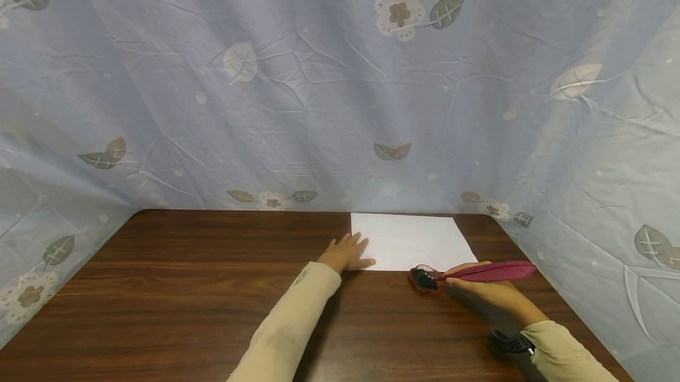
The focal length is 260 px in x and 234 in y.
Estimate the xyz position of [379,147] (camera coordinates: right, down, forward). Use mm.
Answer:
(90, -108, 584)

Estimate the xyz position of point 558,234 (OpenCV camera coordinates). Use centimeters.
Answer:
(45.8, 10.3, 53.8)

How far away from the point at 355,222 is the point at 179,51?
552 millimetres

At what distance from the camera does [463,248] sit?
64.3 cm

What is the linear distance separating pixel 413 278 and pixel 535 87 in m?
0.469

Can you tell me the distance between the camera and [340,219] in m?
0.708

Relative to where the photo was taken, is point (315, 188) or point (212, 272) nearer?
point (212, 272)

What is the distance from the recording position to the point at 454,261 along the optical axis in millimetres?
604

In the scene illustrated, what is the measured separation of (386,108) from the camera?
51.0cm

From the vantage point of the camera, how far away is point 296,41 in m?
0.432

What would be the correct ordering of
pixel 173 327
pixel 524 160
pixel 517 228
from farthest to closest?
pixel 517 228 > pixel 524 160 > pixel 173 327

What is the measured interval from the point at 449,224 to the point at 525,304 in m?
0.334

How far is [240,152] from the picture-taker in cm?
57.2

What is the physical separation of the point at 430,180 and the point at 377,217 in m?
0.190

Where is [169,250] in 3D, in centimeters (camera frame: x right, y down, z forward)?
(-38.5, 15.2, 57.7)

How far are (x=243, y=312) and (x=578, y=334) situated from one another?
2.027 ft

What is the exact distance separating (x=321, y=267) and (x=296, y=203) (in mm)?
310

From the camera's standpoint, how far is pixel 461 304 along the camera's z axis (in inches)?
20.16

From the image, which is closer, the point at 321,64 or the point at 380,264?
the point at 321,64

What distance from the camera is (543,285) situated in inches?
22.43

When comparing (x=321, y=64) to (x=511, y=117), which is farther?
(x=511, y=117)

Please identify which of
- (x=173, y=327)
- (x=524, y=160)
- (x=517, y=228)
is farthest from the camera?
(x=517, y=228)

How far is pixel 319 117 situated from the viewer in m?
0.525
